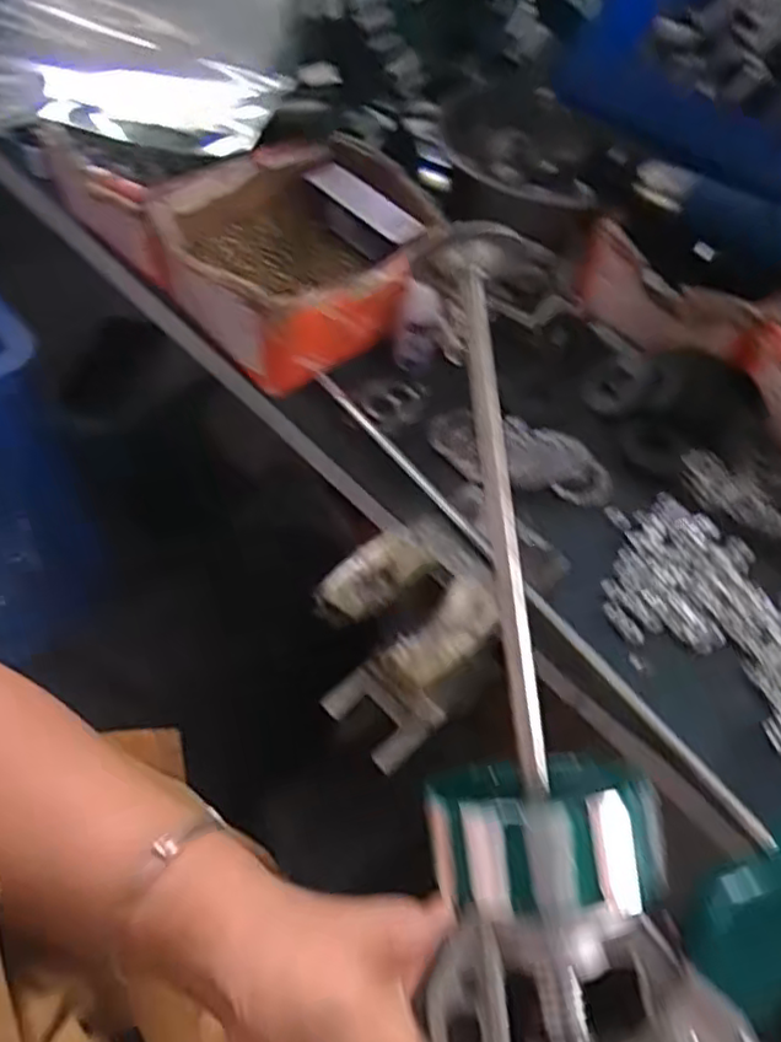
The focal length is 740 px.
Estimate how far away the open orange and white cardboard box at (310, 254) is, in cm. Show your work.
Opposite edges: (184, 312), (415, 186)
Physical size ~ 17.9 cm
Size in the image = sqrt((415 - 184)**2 + (312 - 186)**2) = 263 px
Distance = focal length * physical size / size in the image = 740 * 17.9 / 263 = 50.4 cm
